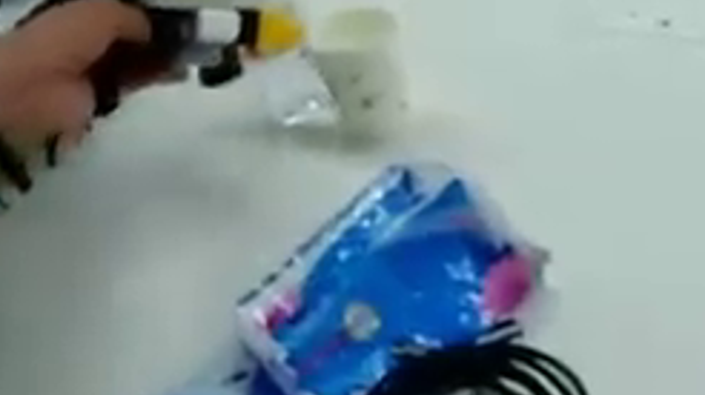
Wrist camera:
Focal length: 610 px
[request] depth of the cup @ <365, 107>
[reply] The camera sees the cup @ <365, 107> at a depth of 43.7 cm.
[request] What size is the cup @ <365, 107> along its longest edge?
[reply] A ruler laid along the cup @ <365, 107> would read about 10.2 cm.
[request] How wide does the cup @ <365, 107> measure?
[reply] The cup @ <365, 107> is roughly 5.5 cm across.
